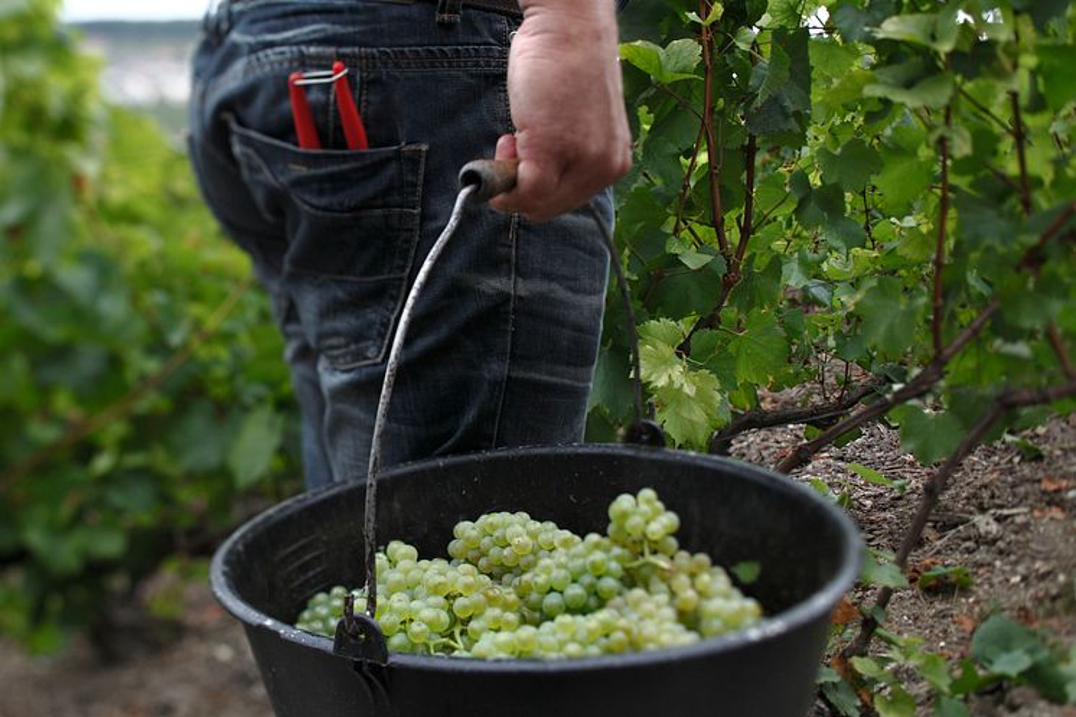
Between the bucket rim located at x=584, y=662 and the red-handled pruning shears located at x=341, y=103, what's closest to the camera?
The bucket rim
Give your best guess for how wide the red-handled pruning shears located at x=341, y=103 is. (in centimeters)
4.5 cm
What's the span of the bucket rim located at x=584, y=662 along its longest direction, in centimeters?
32.3 cm
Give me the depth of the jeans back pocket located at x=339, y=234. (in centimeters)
116.4 cm
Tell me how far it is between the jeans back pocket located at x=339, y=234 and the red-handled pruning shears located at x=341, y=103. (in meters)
0.095 m
